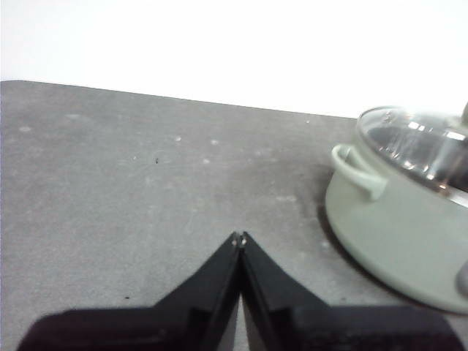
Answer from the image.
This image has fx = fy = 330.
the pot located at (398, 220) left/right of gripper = right
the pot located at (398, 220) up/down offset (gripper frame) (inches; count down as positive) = 3.1
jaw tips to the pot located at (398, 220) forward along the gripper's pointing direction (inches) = 6.7
